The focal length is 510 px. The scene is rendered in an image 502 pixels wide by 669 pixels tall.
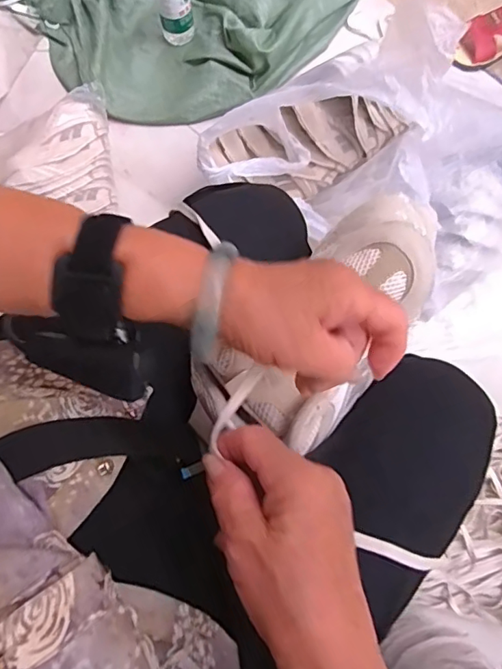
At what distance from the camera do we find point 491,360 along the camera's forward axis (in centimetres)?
83.6

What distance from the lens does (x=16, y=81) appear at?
3.007ft

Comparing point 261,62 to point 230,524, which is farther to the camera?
point 261,62

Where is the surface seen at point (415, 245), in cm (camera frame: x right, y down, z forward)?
(12.3, -7.1, 39.4)

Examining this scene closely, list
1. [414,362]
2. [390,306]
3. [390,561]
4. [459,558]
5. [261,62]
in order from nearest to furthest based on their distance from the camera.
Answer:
[390,306], [390,561], [414,362], [459,558], [261,62]

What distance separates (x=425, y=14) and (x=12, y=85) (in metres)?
0.792

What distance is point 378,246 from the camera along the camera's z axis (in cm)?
39.8

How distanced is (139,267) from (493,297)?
747 mm

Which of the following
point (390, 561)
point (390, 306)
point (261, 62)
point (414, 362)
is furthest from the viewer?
point (261, 62)

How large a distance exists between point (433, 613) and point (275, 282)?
2.174ft

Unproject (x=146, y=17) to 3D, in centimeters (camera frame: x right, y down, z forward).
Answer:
(-20.9, -63.5, 92.4)

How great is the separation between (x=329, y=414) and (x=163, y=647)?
0.605 ft

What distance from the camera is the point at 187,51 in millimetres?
921

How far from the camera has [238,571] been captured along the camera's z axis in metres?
0.251

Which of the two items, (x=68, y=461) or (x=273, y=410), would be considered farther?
(x=273, y=410)

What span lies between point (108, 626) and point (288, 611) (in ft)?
0.243

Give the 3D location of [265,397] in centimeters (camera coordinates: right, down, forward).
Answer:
(0.8, 4.2, 38.0)

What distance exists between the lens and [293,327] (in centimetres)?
26.0

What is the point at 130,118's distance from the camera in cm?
89.2

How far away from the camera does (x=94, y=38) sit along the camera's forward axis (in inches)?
34.70

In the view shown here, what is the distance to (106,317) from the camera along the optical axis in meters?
0.276

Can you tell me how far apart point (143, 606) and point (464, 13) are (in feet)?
3.865

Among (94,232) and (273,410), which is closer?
(94,232)
